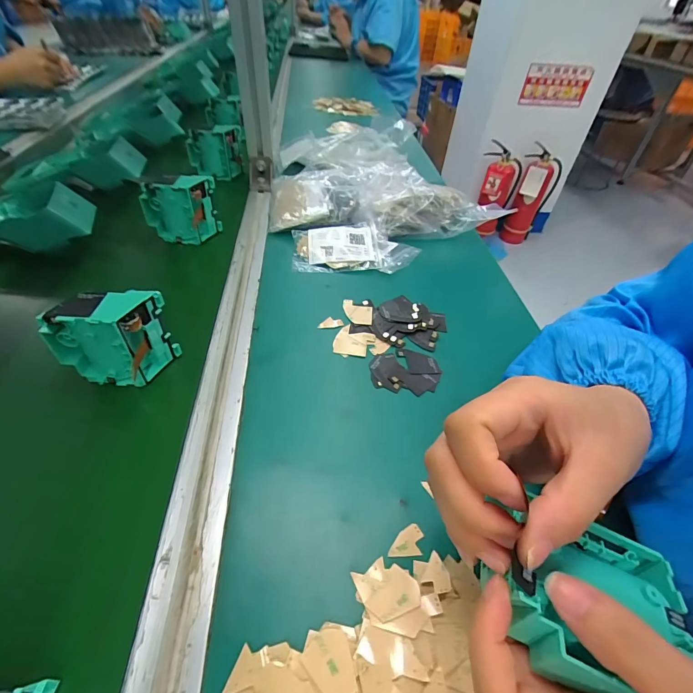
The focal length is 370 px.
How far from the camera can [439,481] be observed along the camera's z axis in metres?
0.159

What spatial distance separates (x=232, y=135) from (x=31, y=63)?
26.66 inches

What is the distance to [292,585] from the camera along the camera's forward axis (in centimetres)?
21.7

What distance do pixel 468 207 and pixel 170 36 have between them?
1.814 m

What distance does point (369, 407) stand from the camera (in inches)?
12.16

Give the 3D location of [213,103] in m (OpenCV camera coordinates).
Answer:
(-0.255, -0.466, 0.701)

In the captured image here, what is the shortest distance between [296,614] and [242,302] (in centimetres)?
28.1

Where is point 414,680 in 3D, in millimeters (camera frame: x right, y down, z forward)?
(34, 166, 181)

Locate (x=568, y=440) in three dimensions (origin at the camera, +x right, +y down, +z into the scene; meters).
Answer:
(0.097, 0.041, 0.159)

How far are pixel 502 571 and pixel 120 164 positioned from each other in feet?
2.186

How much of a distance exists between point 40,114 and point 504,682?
3.415 ft

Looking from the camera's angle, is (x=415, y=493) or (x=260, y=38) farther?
(x=260, y=38)

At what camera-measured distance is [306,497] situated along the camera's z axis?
9.96 inches

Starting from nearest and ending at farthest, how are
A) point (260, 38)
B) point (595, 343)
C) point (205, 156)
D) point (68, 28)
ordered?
point (595, 343)
point (260, 38)
point (205, 156)
point (68, 28)

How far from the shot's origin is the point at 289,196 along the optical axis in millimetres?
498

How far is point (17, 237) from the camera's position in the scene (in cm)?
41.3

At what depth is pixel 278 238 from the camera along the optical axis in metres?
0.472

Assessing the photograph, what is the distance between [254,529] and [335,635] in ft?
0.254

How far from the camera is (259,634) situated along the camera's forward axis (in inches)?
7.75

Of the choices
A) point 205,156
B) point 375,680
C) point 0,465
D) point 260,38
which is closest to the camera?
point 375,680

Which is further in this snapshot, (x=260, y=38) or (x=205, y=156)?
(x=205, y=156)

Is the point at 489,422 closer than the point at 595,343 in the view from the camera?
Yes

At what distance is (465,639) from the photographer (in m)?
0.198
